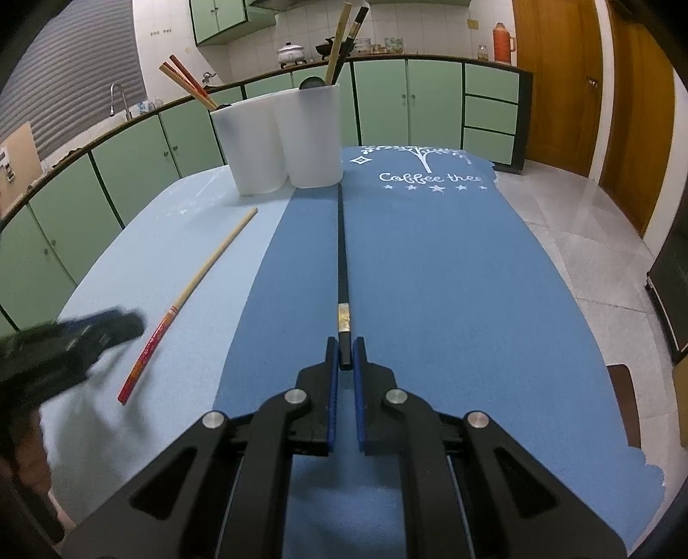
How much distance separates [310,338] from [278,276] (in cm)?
6.4

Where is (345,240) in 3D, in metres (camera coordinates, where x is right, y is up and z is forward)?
(0.001, 0.034, 0.219)

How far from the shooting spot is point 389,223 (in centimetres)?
23.1

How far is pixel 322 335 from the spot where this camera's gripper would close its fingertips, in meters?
0.030

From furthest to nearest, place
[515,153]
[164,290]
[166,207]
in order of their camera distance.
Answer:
1. [515,153]
2. [166,207]
3. [164,290]

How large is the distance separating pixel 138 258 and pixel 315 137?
25.9 cm

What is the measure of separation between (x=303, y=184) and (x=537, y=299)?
27.4 centimetres

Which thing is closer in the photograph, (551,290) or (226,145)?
(551,290)

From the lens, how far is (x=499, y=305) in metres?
0.154

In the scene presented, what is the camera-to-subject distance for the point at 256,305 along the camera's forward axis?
17.7 cm

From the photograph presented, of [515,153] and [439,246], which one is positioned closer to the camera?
[439,246]

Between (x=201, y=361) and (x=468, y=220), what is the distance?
247mm

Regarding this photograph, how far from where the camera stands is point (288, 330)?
159 mm

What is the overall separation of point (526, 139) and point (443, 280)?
1.844 metres

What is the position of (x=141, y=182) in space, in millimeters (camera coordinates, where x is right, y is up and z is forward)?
(-1163, 563, 1091)

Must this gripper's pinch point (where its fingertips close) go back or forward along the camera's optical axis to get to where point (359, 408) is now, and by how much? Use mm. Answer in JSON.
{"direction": "back", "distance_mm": 55}

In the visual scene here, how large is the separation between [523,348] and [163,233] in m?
0.395

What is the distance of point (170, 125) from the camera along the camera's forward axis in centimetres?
114.1

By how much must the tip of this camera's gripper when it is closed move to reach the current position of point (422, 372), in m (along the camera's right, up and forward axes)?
(0.040, -0.012, 0.001)

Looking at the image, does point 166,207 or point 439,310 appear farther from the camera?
point 166,207

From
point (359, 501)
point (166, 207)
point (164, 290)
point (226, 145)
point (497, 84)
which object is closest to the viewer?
point (359, 501)

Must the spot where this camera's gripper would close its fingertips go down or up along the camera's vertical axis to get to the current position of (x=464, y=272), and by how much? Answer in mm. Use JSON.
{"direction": "up", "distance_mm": 43}

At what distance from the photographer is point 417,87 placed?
51.89 inches

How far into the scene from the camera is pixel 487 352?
13.2 cm

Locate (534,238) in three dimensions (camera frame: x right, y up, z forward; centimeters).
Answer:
(17.8, 4.0, 19.9)

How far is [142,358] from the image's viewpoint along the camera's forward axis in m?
0.144

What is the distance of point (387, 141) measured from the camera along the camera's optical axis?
1678mm
